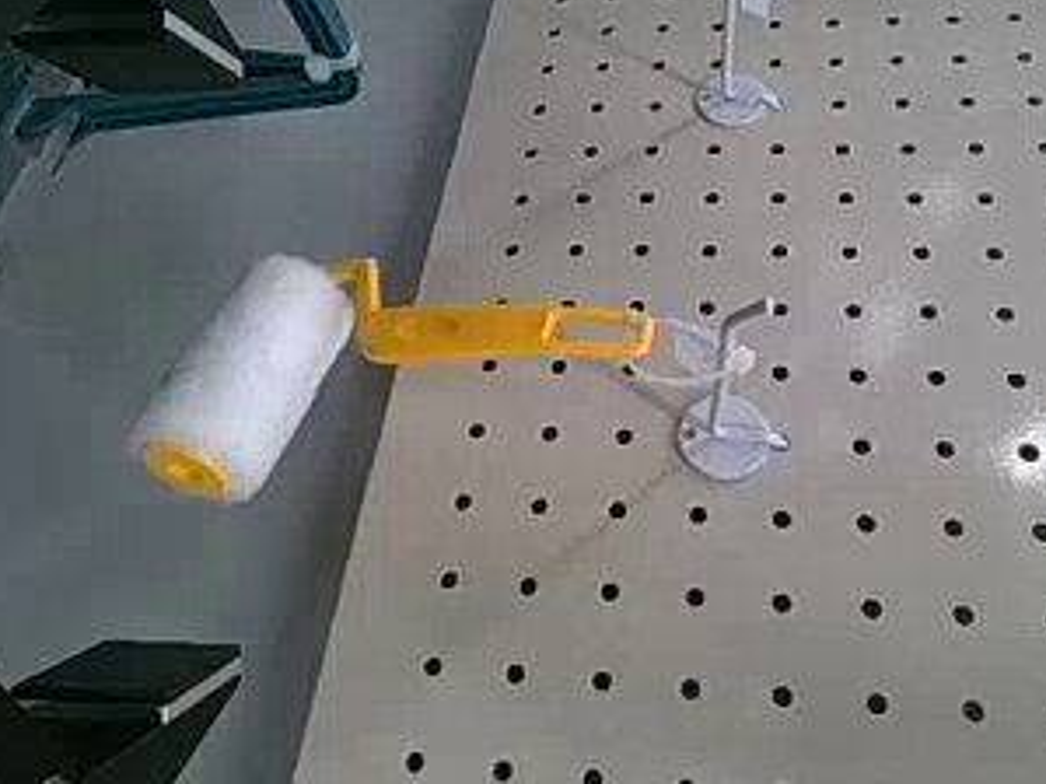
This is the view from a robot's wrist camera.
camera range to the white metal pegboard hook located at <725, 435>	0.277 m.
